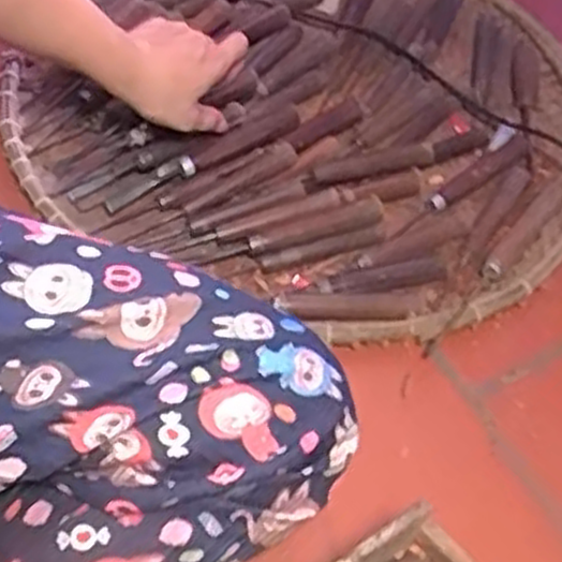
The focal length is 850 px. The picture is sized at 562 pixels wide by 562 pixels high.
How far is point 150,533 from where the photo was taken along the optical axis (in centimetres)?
46.3

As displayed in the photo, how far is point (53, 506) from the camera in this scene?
464 millimetres

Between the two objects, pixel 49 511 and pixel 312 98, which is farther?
pixel 312 98

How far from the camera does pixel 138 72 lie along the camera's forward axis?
59.1 centimetres

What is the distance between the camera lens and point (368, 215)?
0.677 m

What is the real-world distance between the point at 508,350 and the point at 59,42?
0.397m

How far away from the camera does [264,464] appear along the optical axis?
0.463 m

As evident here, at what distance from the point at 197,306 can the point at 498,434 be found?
0.903ft

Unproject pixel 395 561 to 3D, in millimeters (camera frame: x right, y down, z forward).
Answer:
(67, 167, 515)

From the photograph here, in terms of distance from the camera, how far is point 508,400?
0.645m

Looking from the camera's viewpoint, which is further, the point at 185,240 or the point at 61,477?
the point at 185,240

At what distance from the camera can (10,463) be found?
43.3 centimetres

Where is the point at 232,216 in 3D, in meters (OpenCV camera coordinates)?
(-0.040, -0.052, 0.686)

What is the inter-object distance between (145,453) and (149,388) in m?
0.036

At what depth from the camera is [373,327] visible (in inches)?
25.48

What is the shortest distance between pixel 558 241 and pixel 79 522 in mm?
453

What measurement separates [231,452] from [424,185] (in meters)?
0.362

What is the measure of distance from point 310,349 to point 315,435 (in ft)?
0.168

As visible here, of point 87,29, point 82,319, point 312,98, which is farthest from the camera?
point 312,98

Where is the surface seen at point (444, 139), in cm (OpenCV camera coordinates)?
(14.4, -12.5, 77.6)

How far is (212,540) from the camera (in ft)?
1.543

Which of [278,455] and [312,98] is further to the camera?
[312,98]

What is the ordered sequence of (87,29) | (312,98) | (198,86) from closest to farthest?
(87,29)
(198,86)
(312,98)
